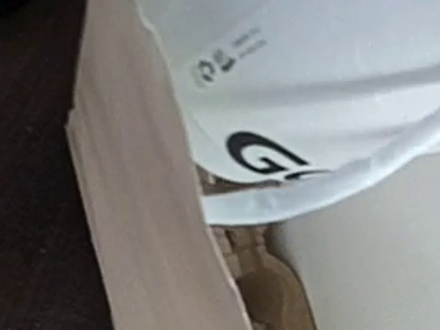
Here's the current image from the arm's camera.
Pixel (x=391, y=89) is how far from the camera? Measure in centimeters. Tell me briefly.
Seen from the camera, pixel (x=391, y=89) lies at a depth of 9.1 centimeters.
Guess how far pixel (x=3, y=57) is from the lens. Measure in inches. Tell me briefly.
Pixel (x=3, y=57) lies at roughly 14.5 inches from the camera.
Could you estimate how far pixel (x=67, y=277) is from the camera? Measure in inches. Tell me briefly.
Pixel (x=67, y=277) is at a depth of 14.3 inches.
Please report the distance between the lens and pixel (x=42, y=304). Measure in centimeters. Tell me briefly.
Along the camera's viewing axis, pixel (x=42, y=304) is 36.1 centimeters out.
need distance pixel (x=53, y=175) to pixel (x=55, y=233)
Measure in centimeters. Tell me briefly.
Taking depth into account, pixel (x=53, y=175) and pixel (x=55, y=233) are 4.0 centimeters apart.
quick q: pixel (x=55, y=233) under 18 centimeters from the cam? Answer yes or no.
No.
